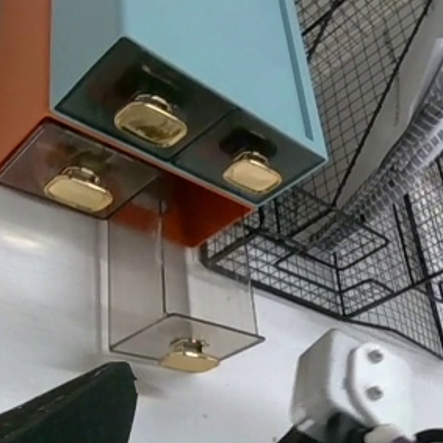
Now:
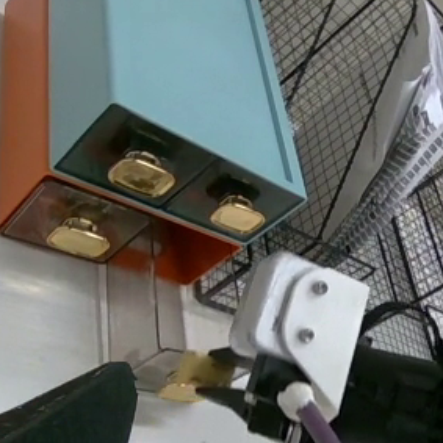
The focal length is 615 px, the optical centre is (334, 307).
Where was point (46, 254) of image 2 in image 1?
[42, 205]
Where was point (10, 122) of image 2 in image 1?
[6, 59]
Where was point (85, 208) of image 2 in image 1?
[87, 157]
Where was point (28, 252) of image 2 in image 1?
[23, 202]
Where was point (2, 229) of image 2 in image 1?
out of view
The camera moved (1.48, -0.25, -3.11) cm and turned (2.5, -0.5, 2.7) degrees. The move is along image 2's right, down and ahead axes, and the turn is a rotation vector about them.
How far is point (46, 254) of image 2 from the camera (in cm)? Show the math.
Match in image 1: (42, 205)
Lens distortion: small
Corrected for the turn = (42, 205) rotated by (-2.5, 0.5, -2.7) degrees = (46, 246)
Disparity in y = 246 - 254 = -8 px, too small to triangulate
Estimated depth ≈ 43.4 cm
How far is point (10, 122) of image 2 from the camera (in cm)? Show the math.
Match in image 1: (6, 59)
Lens distortion: too large to triangulate
Estimated depth ≈ 43.2 cm
